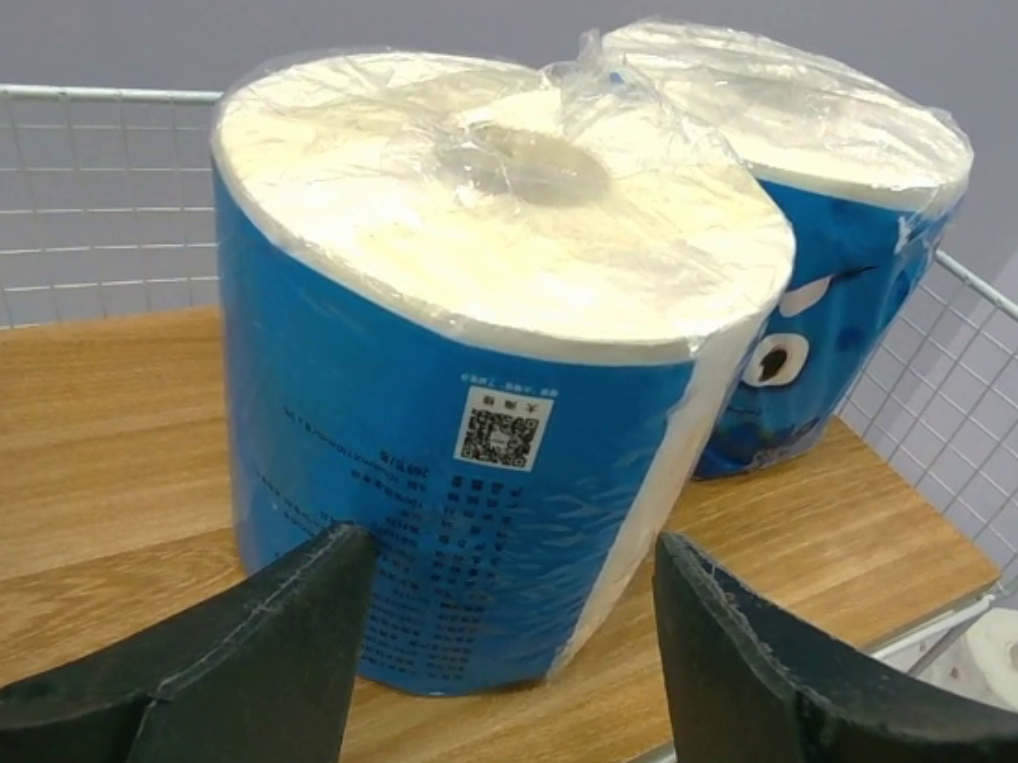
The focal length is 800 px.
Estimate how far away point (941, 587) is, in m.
0.242
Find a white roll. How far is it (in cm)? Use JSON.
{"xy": [1011, 665], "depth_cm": 62.8}
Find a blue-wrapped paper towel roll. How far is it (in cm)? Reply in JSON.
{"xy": [504, 239], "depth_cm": 12.7}
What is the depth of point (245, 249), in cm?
12.3
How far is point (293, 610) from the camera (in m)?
0.104
